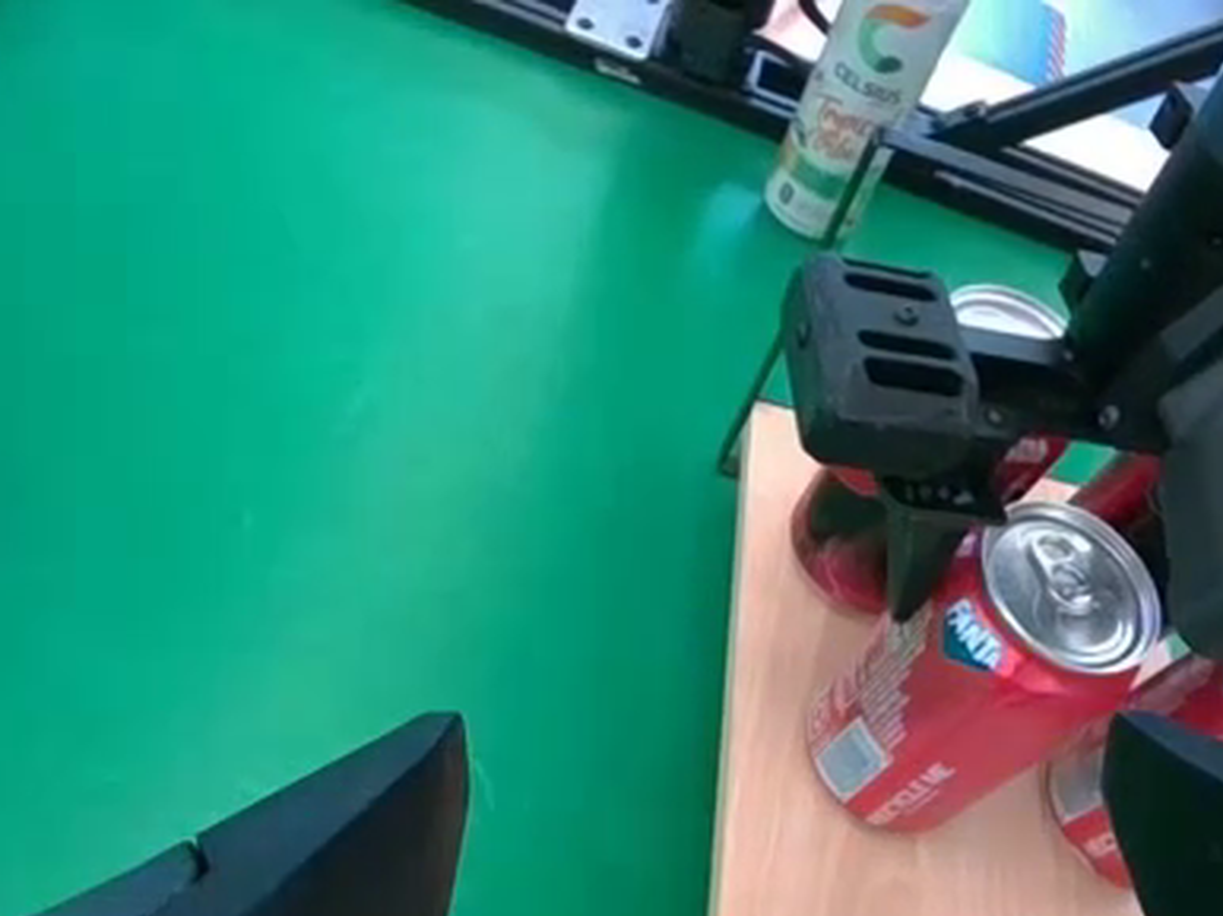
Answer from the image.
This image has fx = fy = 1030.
[request] How long does the red cola can @ column 983, row 679 measure from end to end?
[reply] It's 5.0 inches long.
[request] distance from camera to the red cola can @ column 983, row 679?
[reply] That's 11.1 inches.
